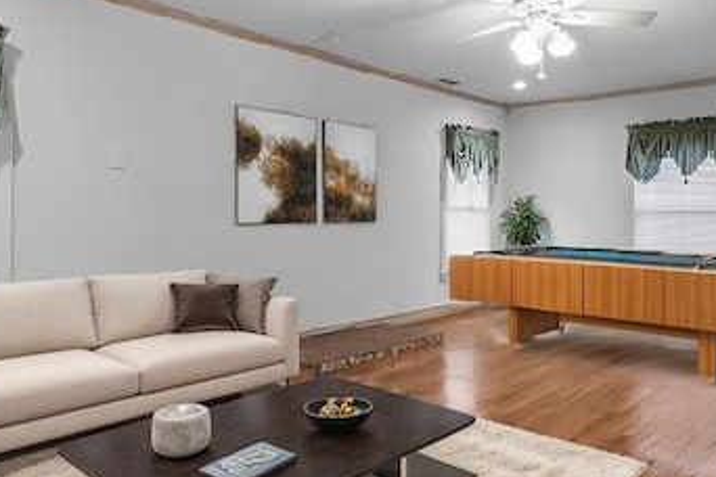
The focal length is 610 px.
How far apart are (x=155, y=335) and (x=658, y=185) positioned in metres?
5.15

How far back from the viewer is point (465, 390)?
3.92m

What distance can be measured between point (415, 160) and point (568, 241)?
2096mm

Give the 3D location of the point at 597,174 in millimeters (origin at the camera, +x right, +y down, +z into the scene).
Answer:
(2695, -709, 6704)

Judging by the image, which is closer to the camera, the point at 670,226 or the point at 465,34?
the point at 465,34

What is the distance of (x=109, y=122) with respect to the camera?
4181 mm

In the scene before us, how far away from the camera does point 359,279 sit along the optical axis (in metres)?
5.83

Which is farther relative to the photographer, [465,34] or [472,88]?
[472,88]

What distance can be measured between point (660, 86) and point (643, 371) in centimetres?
332

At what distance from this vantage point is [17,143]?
12.4ft

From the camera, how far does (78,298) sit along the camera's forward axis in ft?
11.7

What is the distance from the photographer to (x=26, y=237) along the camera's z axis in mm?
3805

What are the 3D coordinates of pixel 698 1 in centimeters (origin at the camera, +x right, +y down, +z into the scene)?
(222, -154, 389)

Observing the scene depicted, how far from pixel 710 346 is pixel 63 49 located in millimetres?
4642

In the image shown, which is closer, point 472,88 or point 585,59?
point 585,59

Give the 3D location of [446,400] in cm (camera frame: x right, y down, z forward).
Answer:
(56, 100, 371)

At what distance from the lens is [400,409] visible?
2.50 m

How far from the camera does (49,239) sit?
3901 mm

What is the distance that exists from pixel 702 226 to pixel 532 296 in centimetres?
245

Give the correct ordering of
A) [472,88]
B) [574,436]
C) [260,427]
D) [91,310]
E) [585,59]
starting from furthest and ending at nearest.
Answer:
[472,88] > [585,59] > [91,310] > [574,436] > [260,427]

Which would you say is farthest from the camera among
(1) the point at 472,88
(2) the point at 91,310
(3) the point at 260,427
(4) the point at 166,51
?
(1) the point at 472,88

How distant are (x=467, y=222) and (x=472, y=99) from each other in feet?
4.66

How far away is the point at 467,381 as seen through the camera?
4122mm
